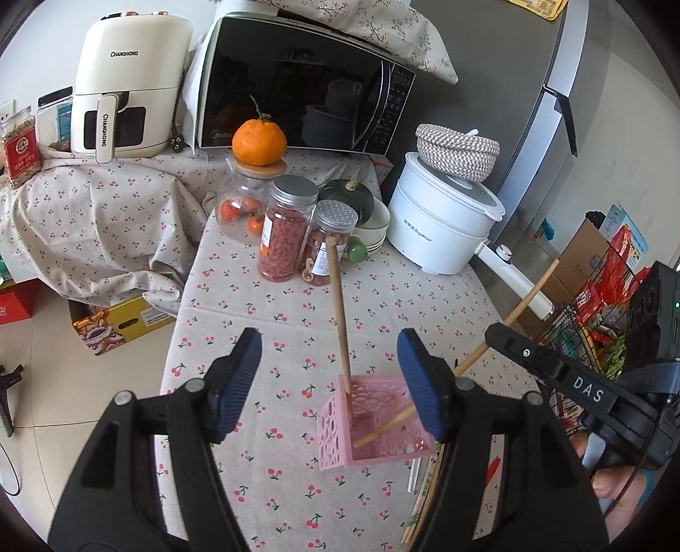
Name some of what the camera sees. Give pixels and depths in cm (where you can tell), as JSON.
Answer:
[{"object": "desk", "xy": [264, 297], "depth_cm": 34.8}, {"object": "pink basket", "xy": [374, 425]}, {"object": "chopstick already standing", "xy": [340, 306]}]

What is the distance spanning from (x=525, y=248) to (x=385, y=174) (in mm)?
1993

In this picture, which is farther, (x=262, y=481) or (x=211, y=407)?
(x=262, y=481)

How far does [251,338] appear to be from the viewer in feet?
0.345

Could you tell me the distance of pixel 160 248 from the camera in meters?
0.438

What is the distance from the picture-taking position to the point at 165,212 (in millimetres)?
410

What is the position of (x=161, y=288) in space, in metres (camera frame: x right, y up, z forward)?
(-0.357, -0.047, 0.477)

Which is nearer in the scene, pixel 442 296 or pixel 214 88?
pixel 214 88

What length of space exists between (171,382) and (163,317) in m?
0.394

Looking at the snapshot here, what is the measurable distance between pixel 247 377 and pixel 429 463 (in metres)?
0.273

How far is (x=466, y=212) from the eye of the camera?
0.391 metres

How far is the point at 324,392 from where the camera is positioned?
27.4cm

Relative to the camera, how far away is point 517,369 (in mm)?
363

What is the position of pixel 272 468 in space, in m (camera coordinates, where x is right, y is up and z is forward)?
(-0.055, -0.195, 0.193)

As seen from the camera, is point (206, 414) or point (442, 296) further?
point (442, 296)

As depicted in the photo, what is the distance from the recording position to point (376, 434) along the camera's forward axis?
0.190 metres

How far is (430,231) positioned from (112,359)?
0.766 meters

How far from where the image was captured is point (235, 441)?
20.4cm
